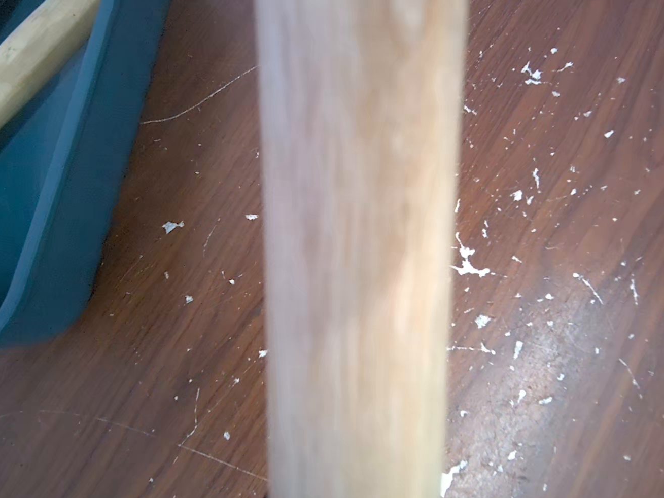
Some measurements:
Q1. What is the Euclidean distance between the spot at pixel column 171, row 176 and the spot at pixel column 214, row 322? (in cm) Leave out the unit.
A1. 10.9

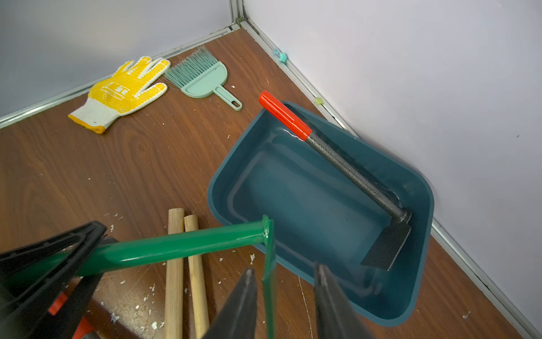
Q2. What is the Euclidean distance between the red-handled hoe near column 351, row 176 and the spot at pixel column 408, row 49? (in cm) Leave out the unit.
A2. 20.1

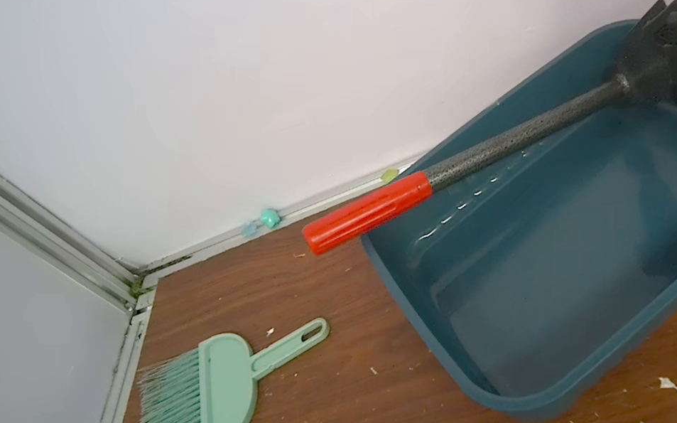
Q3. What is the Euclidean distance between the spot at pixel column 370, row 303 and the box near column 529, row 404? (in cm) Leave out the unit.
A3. 21.7

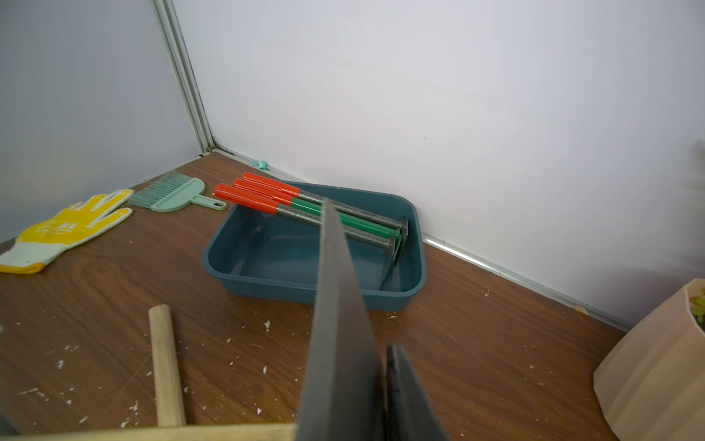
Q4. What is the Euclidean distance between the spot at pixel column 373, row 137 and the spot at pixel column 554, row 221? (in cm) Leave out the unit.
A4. 35.8

